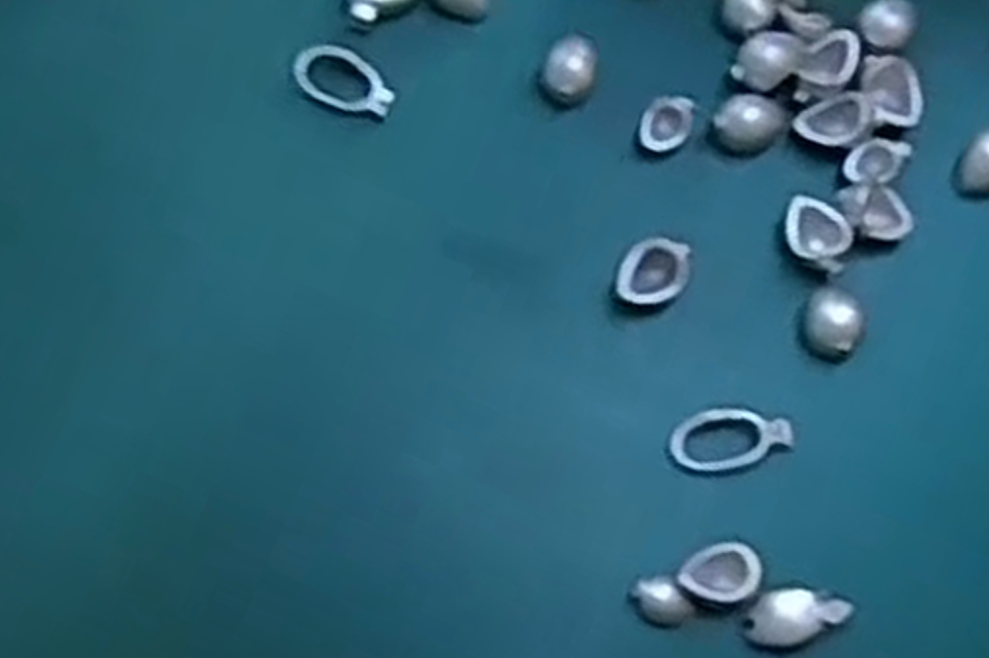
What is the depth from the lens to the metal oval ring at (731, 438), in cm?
25.2
